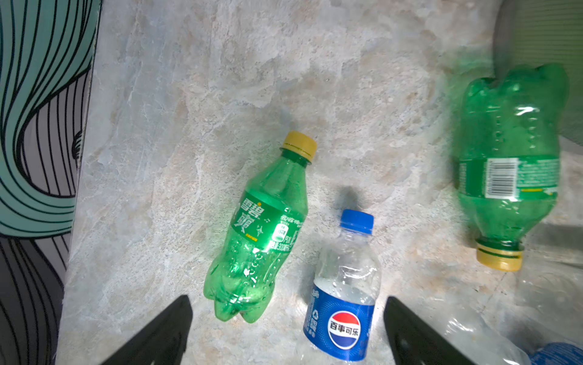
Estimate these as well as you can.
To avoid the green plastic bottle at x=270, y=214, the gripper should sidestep right.
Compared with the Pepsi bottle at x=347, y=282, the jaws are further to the left in the image.
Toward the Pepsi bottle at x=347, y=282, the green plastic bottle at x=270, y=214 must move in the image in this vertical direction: down.
